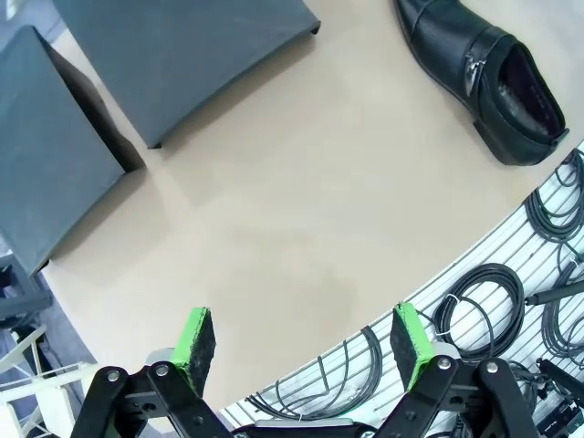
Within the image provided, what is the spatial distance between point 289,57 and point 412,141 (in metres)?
0.170

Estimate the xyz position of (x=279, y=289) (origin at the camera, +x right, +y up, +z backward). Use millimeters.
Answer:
(-20, -63, -364)

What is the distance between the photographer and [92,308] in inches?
15.02

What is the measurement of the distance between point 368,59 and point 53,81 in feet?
1.180

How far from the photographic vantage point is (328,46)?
33.7 centimetres

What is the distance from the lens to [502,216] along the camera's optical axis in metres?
0.342

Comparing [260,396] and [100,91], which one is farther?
[260,396]

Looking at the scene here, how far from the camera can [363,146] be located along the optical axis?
34.6cm

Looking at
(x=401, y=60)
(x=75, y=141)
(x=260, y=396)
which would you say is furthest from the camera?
(x=260, y=396)

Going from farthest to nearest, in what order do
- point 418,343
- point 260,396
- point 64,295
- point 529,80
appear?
point 260,396
point 64,295
point 529,80
point 418,343

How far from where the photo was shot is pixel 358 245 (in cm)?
35.5

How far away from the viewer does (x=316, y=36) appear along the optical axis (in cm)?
33.7

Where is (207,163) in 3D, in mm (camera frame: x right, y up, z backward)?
(-102, 78, -356)

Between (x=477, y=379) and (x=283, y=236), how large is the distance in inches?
11.19

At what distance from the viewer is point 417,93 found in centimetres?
33.7

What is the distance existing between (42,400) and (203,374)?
1580mm

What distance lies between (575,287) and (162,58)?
73.4cm

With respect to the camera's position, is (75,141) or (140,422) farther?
(75,141)

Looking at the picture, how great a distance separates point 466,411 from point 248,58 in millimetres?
322

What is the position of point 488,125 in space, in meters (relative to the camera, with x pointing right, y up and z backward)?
(0.199, 0.112, -0.289)

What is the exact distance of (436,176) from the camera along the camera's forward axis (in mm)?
344

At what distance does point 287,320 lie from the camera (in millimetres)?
367

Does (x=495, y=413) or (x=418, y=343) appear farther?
(x=418, y=343)
